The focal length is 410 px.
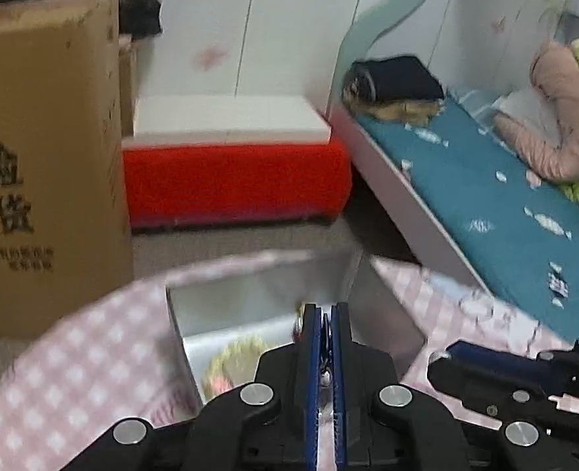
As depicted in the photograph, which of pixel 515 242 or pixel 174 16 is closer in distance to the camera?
pixel 515 242

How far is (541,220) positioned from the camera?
104.3 cm

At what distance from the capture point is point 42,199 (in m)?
0.749

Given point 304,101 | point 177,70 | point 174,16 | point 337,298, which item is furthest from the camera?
point 304,101

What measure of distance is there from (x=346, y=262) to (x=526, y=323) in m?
0.205

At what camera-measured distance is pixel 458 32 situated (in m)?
1.499

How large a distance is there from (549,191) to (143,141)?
1.355 m

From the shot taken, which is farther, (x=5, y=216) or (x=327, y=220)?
(x=327, y=220)

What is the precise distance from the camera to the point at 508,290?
0.794 meters

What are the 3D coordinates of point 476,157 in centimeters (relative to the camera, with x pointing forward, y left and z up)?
(128.6, -64.5, 26.6)

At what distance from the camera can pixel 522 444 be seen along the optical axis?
0.194 feet

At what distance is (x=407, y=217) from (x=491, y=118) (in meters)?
0.732

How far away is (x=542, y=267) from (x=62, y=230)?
114.4 centimetres

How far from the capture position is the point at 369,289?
0.973 feet

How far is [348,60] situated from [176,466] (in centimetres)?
159.3

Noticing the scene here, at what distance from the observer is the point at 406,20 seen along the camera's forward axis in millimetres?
1420

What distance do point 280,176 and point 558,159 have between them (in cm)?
98.3

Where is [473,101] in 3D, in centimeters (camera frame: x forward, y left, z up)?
(159.1, -80.2, 58.9)

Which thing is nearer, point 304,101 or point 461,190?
point 461,190

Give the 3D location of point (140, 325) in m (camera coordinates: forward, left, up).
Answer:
(0.301, 0.118, -0.071)

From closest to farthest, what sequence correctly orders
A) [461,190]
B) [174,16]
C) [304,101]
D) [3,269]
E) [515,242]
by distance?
[3,269], [515,242], [461,190], [174,16], [304,101]

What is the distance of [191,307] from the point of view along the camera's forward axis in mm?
270

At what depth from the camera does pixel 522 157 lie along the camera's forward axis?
1.332 metres
